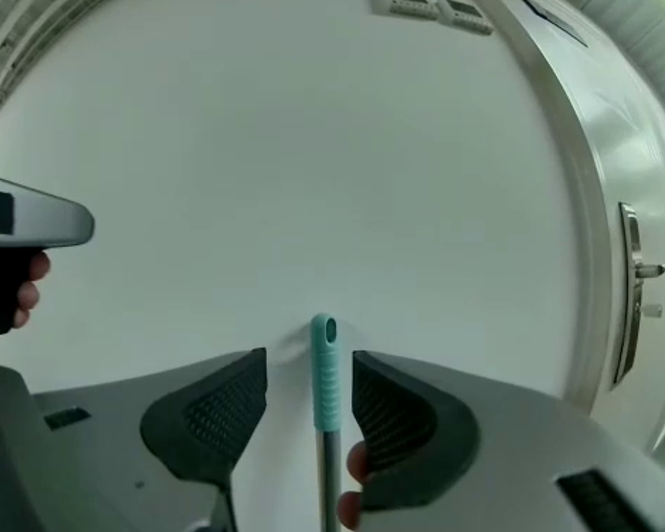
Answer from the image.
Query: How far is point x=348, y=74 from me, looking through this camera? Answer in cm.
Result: 20.7 cm.
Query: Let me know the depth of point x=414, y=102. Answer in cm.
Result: 21.1 cm.
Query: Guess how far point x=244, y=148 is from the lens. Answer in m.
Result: 0.200 m.
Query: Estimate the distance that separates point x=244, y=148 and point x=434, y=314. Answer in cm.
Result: 26.6 cm.
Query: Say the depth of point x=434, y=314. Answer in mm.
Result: 209 mm.
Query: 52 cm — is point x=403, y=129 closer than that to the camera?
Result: Yep.
